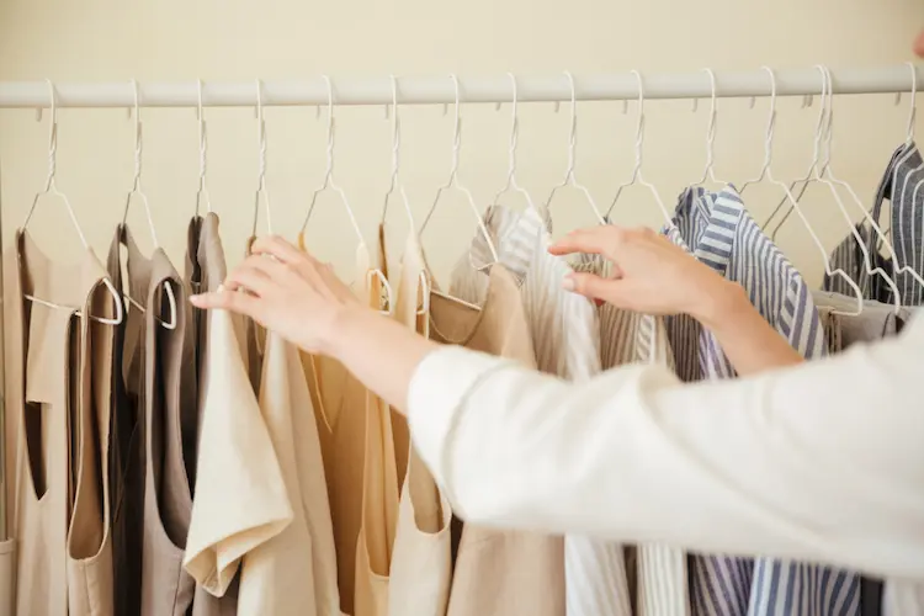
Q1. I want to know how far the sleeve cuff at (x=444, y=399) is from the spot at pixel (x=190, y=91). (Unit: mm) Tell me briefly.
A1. Best guess: 570mm.

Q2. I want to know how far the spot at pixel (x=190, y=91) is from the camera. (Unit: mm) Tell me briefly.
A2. It's about 1357mm away.

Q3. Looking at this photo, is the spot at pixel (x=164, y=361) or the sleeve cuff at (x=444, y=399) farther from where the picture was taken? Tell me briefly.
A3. The farther one is the spot at pixel (x=164, y=361).

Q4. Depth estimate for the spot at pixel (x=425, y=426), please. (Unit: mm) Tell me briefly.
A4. I'd estimate 984mm.

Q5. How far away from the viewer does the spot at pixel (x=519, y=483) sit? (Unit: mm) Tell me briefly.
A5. That's 947mm.

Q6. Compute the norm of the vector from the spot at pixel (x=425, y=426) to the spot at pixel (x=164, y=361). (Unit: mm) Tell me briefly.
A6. approx 432mm

